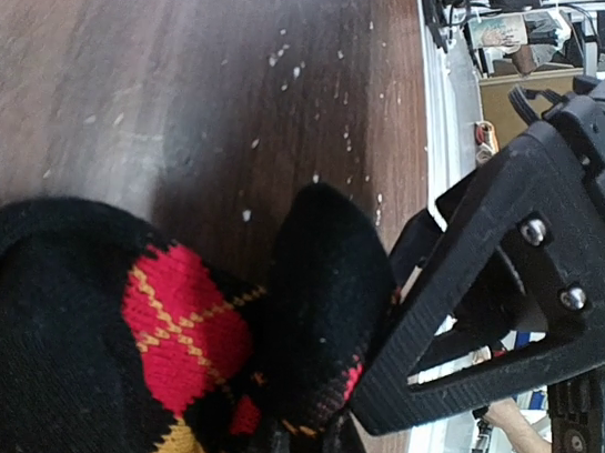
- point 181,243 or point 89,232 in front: point 89,232
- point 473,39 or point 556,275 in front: point 556,275
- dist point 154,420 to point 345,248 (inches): 2.3
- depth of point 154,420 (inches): 2.8
